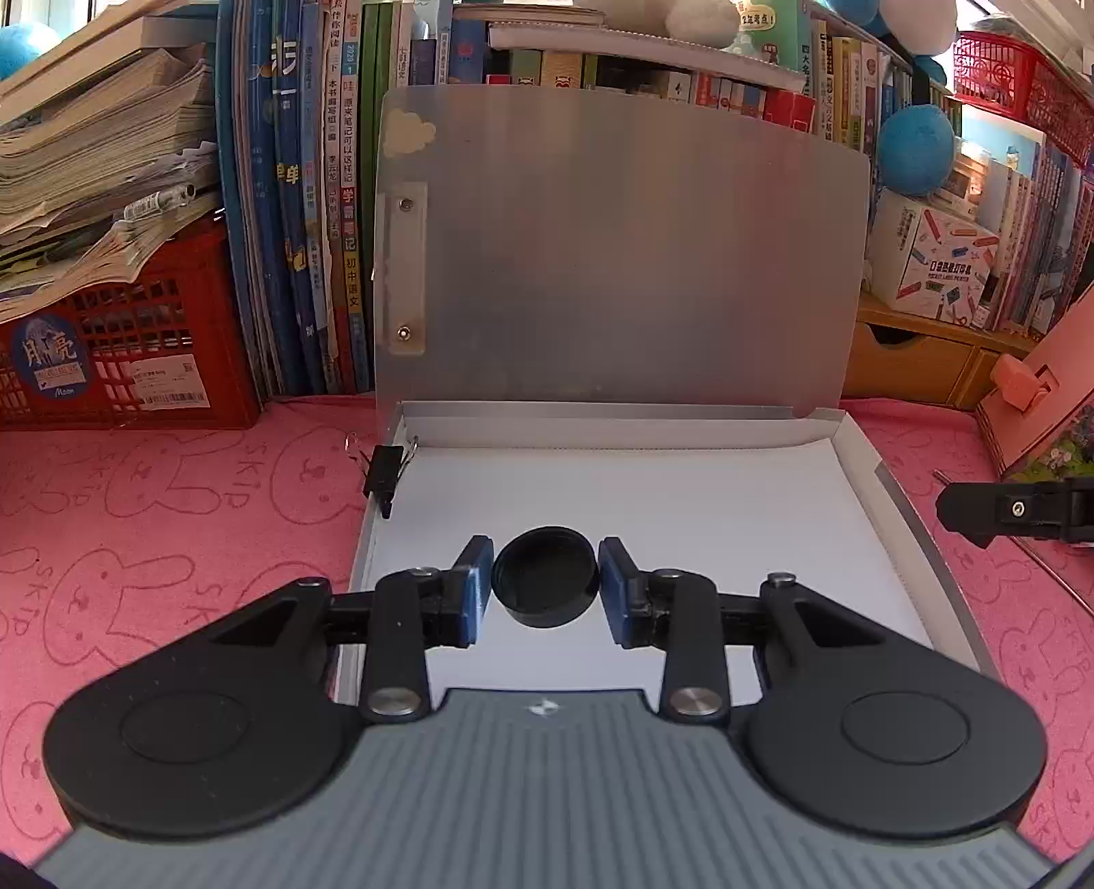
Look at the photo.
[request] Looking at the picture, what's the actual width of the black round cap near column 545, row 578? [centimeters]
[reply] 3 cm
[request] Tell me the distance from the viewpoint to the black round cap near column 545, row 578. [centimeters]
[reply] 15 cm
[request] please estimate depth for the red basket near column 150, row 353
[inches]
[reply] 10 in
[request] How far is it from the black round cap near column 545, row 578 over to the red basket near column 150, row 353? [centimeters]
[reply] 30 cm
